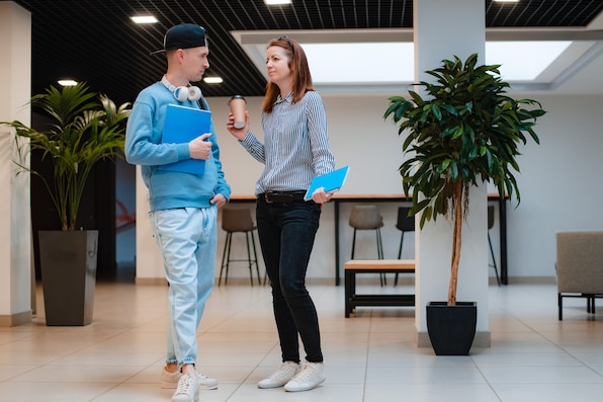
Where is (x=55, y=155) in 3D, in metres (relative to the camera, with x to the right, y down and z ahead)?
(-1.81, -0.33, 5.99)

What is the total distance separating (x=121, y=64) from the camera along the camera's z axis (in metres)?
8.65

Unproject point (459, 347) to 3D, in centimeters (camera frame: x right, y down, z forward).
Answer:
(85, 79, 435)

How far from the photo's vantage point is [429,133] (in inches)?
175

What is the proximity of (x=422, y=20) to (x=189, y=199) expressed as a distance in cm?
220

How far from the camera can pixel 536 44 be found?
8819 mm

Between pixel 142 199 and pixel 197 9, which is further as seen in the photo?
pixel 142 199

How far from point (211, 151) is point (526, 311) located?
4013 millimetres

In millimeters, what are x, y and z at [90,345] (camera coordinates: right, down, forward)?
(-1246, 855, 4805)

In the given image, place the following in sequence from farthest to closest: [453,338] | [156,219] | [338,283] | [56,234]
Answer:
[338,283]
[56,234]
[453,338]
[156,219]

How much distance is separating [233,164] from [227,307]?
3.84 m

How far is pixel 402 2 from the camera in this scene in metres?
6.49

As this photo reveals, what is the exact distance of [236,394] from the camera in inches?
129

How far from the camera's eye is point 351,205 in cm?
1052

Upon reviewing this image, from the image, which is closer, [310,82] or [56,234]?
[310,82]

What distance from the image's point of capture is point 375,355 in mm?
4333

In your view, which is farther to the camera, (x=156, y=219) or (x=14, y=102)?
(x=14, y=102)

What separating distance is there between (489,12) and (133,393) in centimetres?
478

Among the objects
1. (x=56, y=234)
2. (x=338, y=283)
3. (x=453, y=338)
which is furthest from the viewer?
(x=338, y=283)

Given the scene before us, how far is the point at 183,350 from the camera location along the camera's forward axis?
123 inches

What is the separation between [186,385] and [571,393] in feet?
5.02

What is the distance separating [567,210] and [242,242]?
164 inches

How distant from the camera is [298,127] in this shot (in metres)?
3.29
